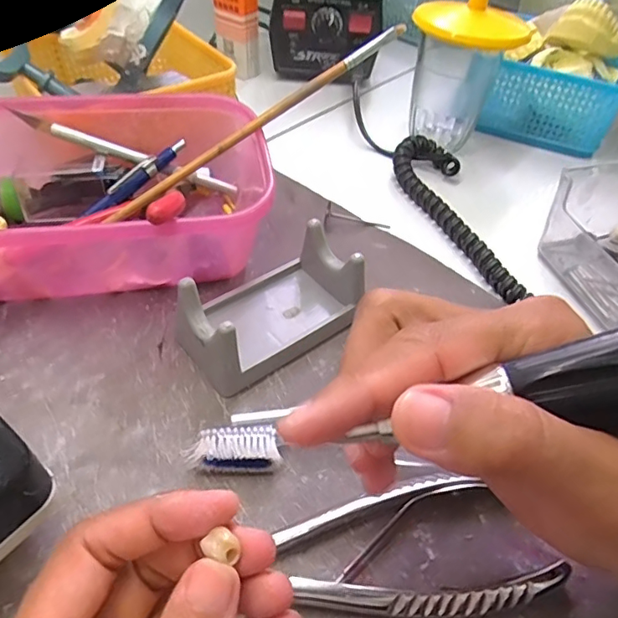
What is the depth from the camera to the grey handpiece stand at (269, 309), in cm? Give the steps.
Edges: (188, 356), (358, 252)
Real size across the view ~ 10.6 cm
Apparent size = sqrt((358 - 188)**2 + (356 - 252)**2) = 199 px
Focal length ~ 520 px
Distance = focal length * real size / apparent size = 520 * 10.6 / 199 = 27.7 cm
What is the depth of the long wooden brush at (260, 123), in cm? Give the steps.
Edges: (108, 222), (404, 25)
Real size across the view ~ 20.5 cm
Apparent size = sqrt((404 - 108)**2 + (222 - 25)**2) = 356 px
Distance = focal length * real size / apparent size = 520 * 20.5 / 356 = 29.9 cm
